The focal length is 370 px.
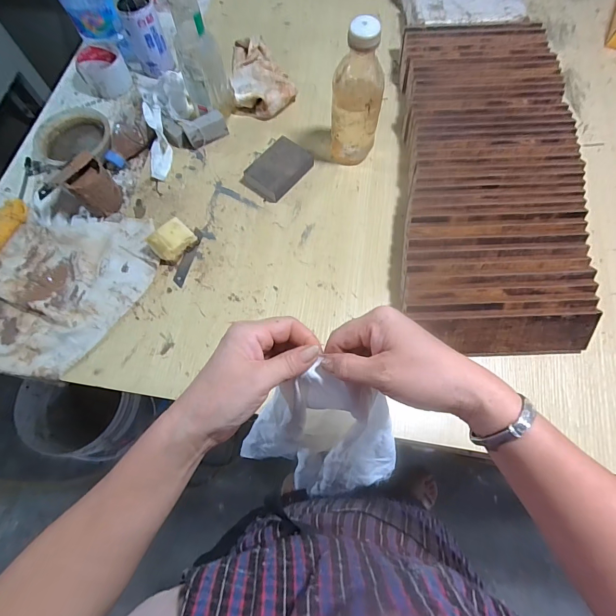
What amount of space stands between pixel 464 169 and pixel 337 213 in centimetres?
19.9

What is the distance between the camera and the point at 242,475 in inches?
50.44

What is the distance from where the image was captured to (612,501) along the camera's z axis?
0.221 meters

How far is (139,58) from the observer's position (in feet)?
2.272

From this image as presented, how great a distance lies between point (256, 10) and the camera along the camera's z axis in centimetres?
78.1

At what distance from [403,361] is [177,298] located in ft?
1.262

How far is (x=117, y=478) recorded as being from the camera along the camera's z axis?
0.268 meters

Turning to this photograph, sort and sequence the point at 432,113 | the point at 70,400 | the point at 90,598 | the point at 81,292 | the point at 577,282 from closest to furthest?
the point at 90,598 < the point at 577,282 < the point at 81,292 < the point at 432,113 < the point at 70,400

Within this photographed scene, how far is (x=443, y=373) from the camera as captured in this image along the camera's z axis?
0.827 feet

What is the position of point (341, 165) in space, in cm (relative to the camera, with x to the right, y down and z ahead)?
(5.7, -24.4, 62.7)

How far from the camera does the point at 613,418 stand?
18.49 inches

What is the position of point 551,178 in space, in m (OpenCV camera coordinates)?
(0.357, -0.191, 0.538)

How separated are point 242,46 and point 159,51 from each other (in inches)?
6.05

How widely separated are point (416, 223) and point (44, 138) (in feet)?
2.050

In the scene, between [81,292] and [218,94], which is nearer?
[81,292]

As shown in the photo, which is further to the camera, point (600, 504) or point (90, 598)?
point (90, 598)

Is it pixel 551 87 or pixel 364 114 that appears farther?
pixel 551 87

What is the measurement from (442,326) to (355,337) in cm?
22.8

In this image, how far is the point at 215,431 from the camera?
0.274 metres

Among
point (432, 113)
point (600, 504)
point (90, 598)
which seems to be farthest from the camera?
point (432, 113)

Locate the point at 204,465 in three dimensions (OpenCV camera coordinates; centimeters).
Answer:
(-34.7, 53.1, 123.3)

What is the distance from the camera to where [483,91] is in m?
0.606

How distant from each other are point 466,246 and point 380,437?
283 millimetres
